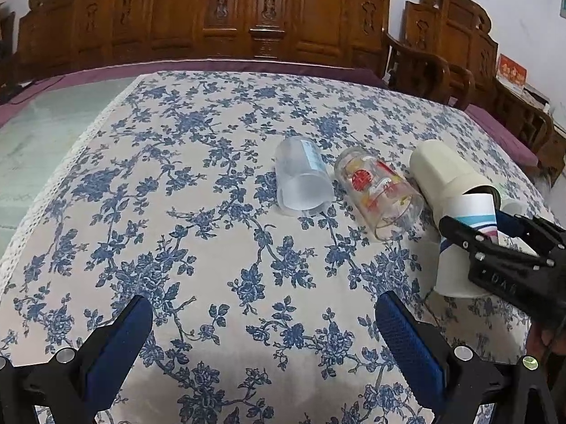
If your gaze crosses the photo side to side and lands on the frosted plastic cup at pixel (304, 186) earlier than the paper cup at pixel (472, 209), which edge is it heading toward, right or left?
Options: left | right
right
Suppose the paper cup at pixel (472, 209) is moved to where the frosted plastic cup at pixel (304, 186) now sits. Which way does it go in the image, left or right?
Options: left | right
left
